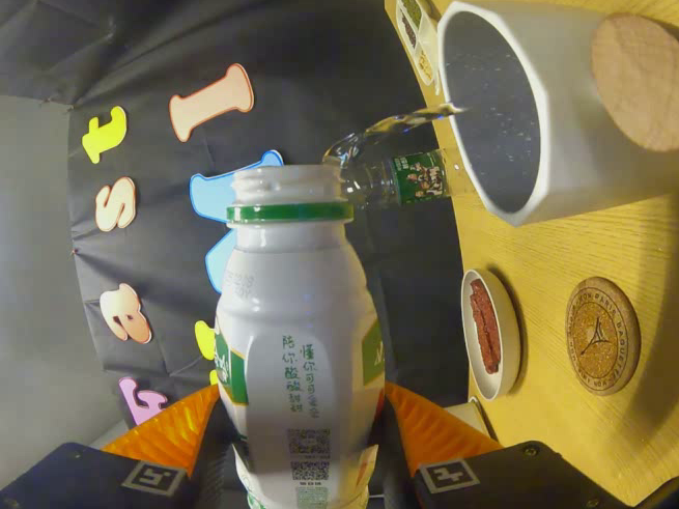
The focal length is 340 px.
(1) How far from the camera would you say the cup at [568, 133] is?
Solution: 6.3 centimetres
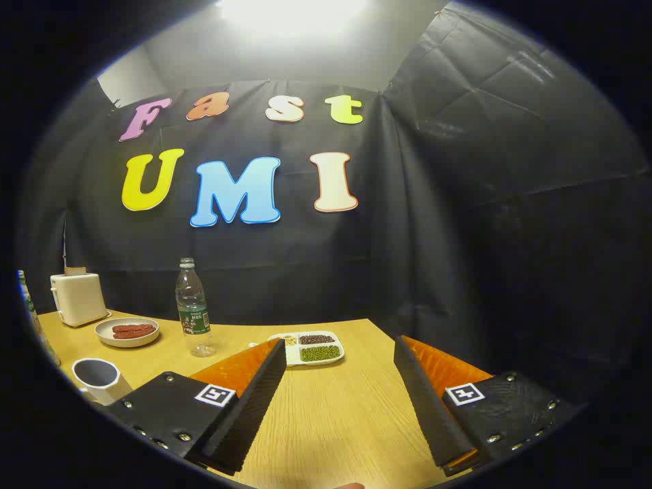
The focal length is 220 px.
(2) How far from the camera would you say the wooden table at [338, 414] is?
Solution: 19.9 centimetres
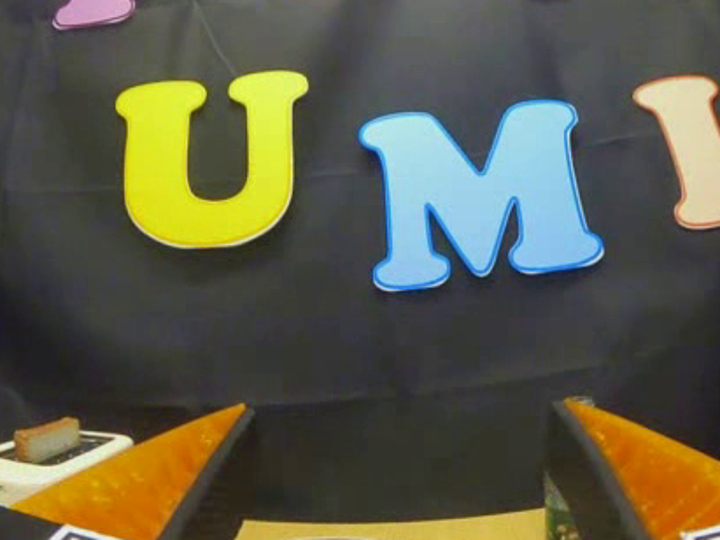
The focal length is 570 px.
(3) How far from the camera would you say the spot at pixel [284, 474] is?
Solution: 78.0 centimetres
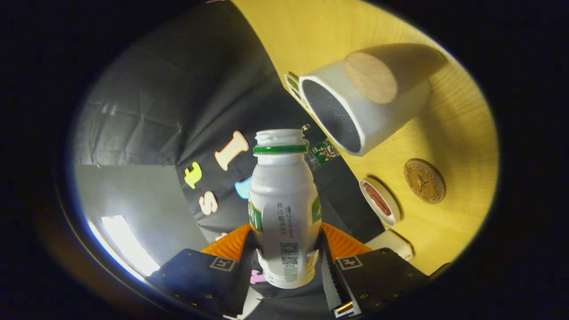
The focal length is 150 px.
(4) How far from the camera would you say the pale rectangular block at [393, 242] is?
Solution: 31.2 centimetres
